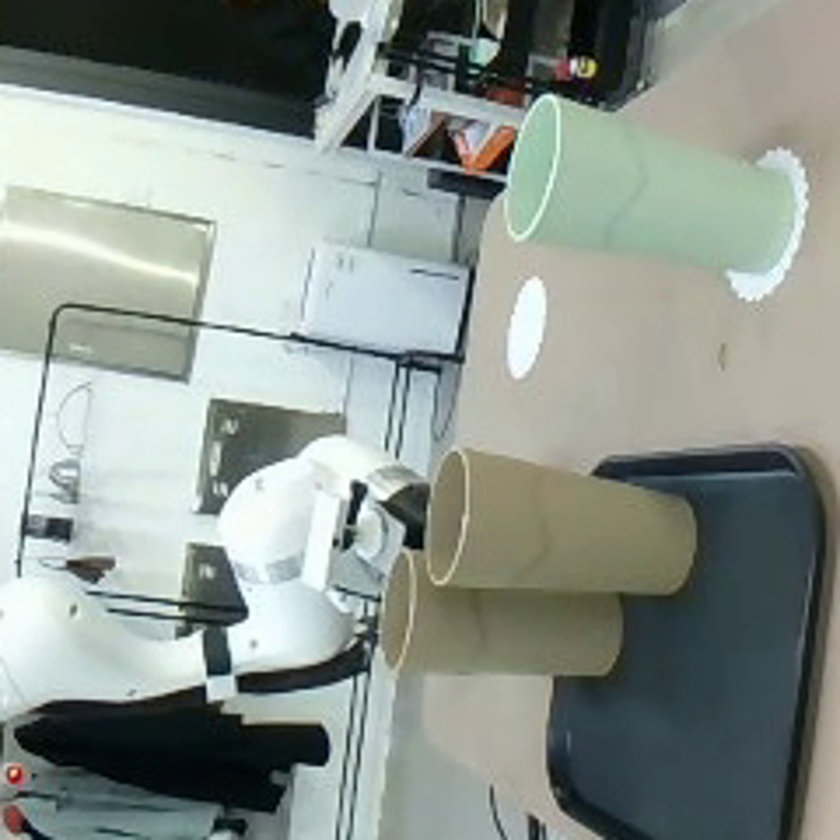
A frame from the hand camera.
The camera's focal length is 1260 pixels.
- How long is the tan cup at (509, 519) in actual size, in cm? Number only.
= 16.8
- How much is the width of the tan cup at (509, 519), in cm? Number only.
= 7.3
- i need the depth for the tan cup at (509, 519)
Measure in cm. Number only.
= 74.0
- Estimate how far from the lens the black tray is. Measure in cm. Number only.
= 78.6
